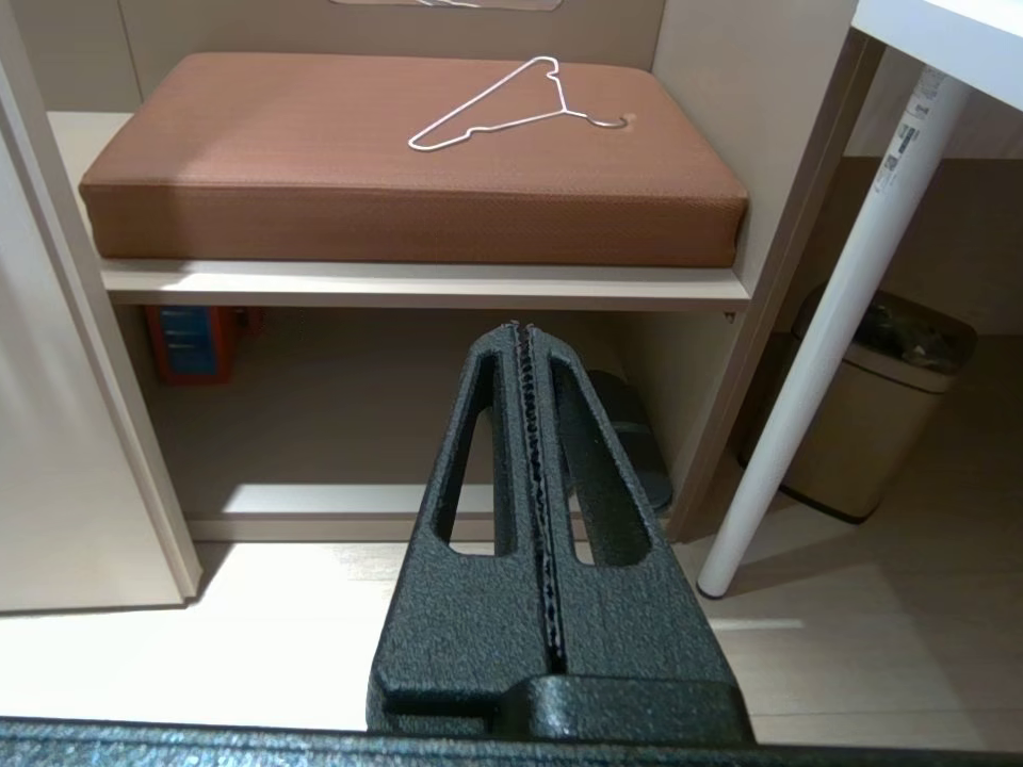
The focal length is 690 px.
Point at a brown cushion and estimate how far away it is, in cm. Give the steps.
Pixel: (408, 159)
Edges: (100, 154), (725, 164)
Apparent span = sqrt((725 - 100)^2 + (164 - 154)^2) = 625 px
Physical span: about 66.8 cm
Depth = focal length * physical span / apparent span = 690 * 66.8 / 625 = 73.7 cm
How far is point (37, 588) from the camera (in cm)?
83.1
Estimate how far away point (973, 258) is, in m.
1.267
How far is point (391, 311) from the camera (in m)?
1.262
